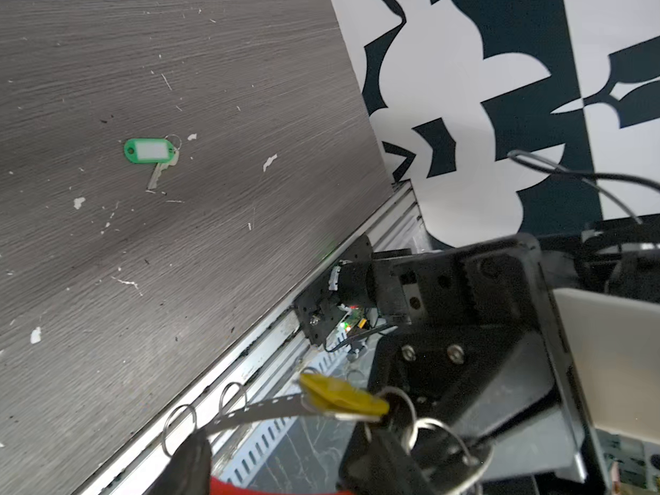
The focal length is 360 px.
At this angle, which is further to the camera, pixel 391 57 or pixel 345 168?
pixel 391 57

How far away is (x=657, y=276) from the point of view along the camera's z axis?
0.589 ft

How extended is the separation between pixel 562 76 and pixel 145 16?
573 mm

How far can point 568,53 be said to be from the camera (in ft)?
1.833

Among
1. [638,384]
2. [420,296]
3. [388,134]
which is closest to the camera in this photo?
[638,384]

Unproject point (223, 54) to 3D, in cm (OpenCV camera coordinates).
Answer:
(-13.2, -22.1, 42.4)

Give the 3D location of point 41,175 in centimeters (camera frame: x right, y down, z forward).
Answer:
(-23.5, -5.5, 26.3)

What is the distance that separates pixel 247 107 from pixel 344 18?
0.368 meters

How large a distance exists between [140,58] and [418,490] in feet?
1.329

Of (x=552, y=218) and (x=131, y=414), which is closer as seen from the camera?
(x=131, y=414)

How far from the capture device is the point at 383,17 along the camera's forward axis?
2.150 feet

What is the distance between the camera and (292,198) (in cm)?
49.1

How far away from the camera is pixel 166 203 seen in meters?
0.345

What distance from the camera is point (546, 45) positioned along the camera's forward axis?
0.567m

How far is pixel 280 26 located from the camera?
51.1 cm

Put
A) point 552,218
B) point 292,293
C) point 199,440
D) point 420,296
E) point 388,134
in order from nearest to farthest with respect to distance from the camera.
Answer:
point 199,440 < point 420,296 < point 292,293 < point 552,218 < point 388,134

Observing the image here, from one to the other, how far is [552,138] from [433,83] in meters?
0.206

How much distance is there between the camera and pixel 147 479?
0.997 ft

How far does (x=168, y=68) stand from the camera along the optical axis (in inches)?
14.27

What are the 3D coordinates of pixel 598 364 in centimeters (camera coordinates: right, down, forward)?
(9.7, 4.0, 14.5)

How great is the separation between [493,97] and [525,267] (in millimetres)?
579

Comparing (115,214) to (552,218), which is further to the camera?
(552,218)

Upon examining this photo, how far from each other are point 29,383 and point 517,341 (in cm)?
31.9
